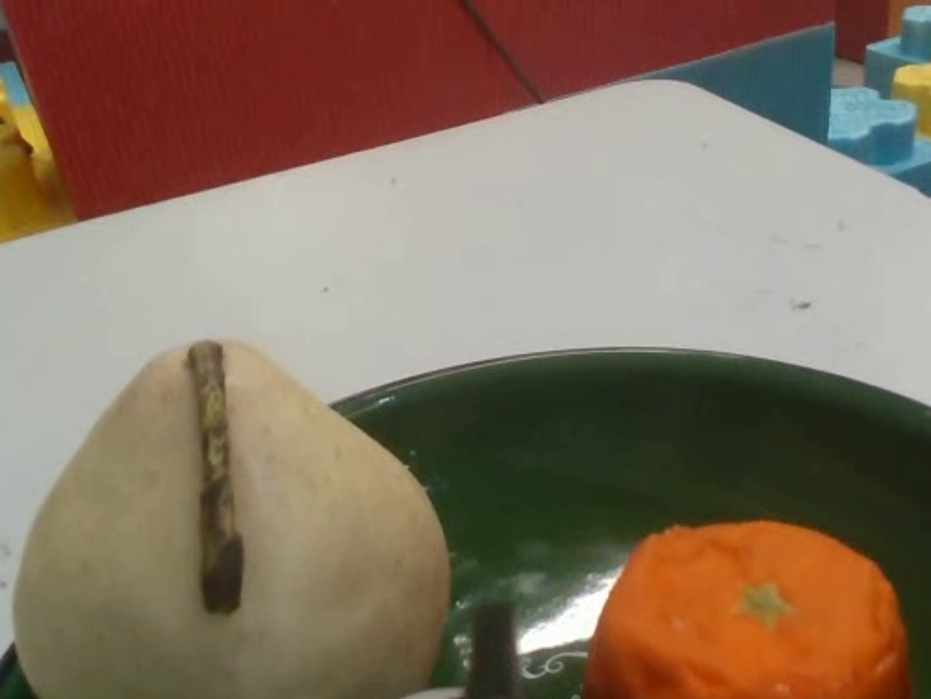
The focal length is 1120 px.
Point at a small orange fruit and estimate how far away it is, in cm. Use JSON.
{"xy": [744, 677], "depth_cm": 17.2}
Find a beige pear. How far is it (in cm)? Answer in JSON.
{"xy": [227, 575], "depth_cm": 16.9}
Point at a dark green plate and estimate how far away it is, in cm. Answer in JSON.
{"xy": [670, 434], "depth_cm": 28.3}
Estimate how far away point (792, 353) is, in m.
0.344
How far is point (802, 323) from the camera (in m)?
0.359
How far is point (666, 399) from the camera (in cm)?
28.4
